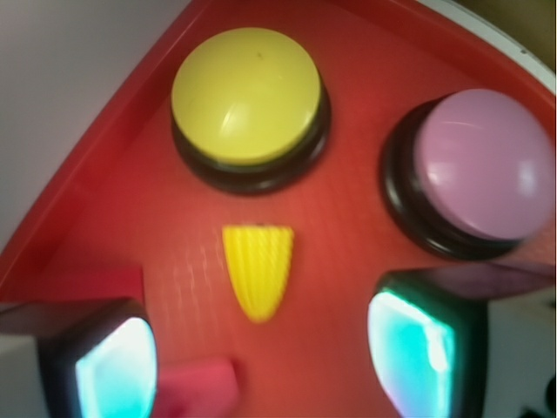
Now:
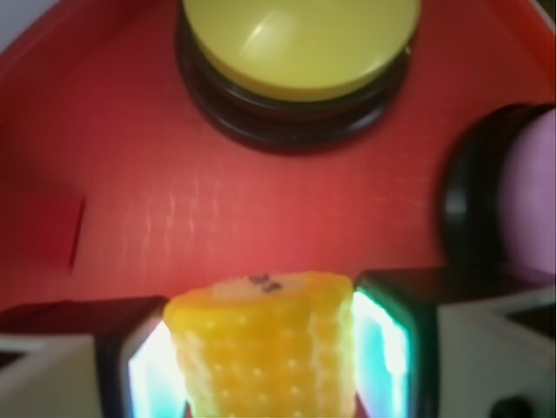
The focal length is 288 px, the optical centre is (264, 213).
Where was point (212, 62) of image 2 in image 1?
[204, 153]
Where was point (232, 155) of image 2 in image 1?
[233, 205]
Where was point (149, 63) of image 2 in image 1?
[157, 160]
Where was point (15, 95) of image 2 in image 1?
[68, 209]
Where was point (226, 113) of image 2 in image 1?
[221, 180]
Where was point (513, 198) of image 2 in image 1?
[425, 176]
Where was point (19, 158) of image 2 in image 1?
[84, 253]
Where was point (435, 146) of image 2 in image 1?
[371, 153]
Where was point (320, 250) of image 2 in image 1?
[314, 251]
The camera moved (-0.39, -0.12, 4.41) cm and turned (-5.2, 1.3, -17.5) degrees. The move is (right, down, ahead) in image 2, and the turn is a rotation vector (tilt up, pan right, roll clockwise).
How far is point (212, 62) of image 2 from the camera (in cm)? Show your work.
Match in image 1: (204, 153)
Lens distortion: small
Without the rotation = (204, 153) rotated by (5.2, -1.3, 17.5) degrees = (221, 108)
Shift in y = 108 − 62 = 46 px
Pixels from centre = 108 − 213 = -105 px
Depth = (focal length × move down − pixels from centre × move ahead) / shift = (288 × (-0.12) − (-105) × 4.41) / 46 = (-34.56 − (-463.05)) / 46 = 428.49 / 46 = 9.3 cm
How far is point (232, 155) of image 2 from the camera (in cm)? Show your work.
Match in image 1: (233, 205)
Lens distortion: small
Without the rotation = (233, 205) rotated by (5.2, -1.3, 17.5) degrees = (234, 169)
Shift in y = 169 − 155 = 14 px
Pixels from centre = 169 − 213 = -44 px
Depth = (focal length × move down − pixels from centre × move ahead) / shift = (288 × (-0.12) − (-44) × 4.41) / 14 = (-34.56 − (-194.04)) / 14 = 159.48 / 14 = 11.4 cm
